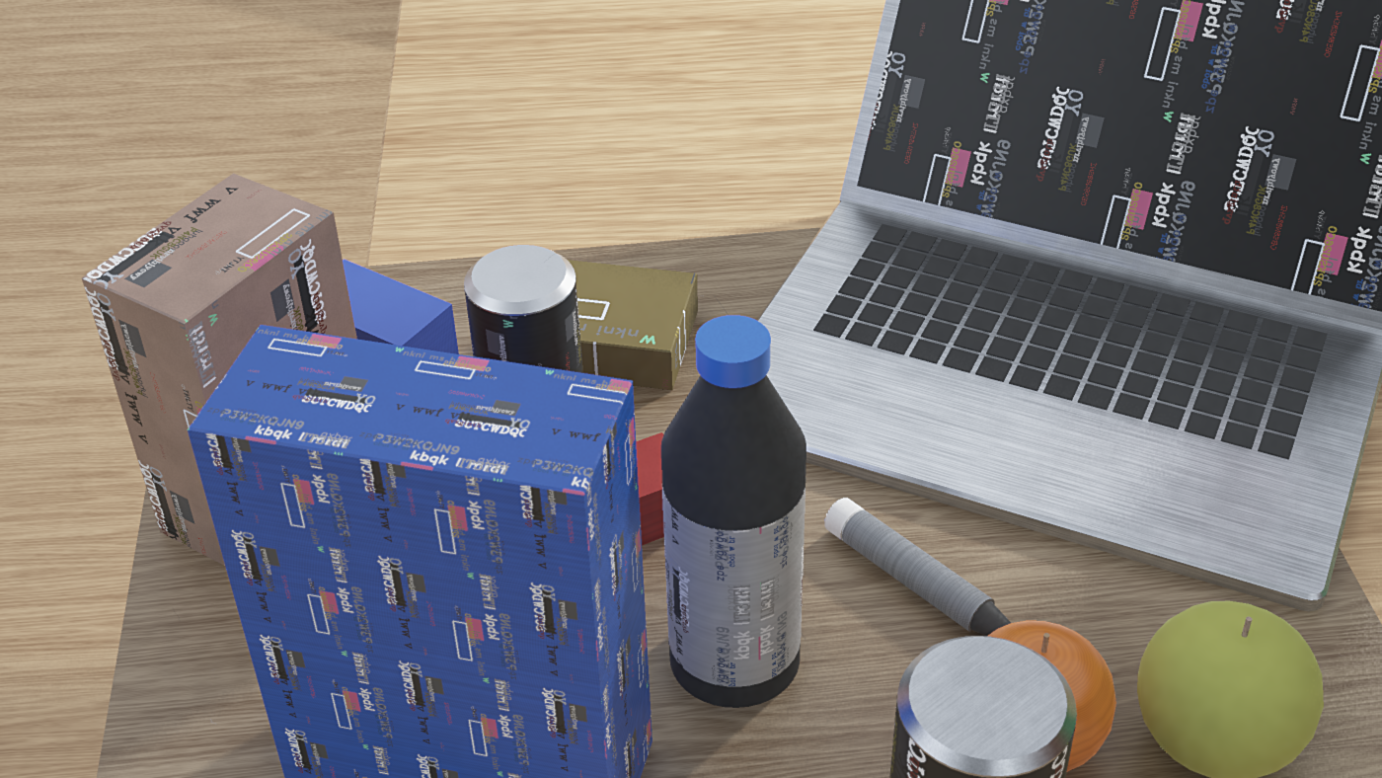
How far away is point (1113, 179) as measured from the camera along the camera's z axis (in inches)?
40.27

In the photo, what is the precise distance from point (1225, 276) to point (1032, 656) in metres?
0.421

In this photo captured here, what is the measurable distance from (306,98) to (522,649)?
1864mm

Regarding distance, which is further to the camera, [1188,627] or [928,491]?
[928,491]

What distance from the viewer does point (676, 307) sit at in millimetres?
979

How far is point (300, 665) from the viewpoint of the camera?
0.708m

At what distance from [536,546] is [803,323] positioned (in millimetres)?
397

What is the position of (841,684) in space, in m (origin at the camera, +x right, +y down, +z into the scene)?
(0.070, 0.137, 0.809)

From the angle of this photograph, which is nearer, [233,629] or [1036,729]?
[1036,729]

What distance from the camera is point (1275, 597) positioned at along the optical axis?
2.748 ft

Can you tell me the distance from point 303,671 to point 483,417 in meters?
0.154

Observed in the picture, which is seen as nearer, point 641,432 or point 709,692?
point 709,692

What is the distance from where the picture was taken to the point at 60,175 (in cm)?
226.9

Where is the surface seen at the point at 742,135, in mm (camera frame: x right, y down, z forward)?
(34, -168, 1164)

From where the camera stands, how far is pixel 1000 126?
3.426 feet

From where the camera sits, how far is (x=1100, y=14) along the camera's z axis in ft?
3.336

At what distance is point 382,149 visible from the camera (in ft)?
3.808

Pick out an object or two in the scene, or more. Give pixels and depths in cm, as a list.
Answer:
- laptop [1108, 277]: 101.9 cm
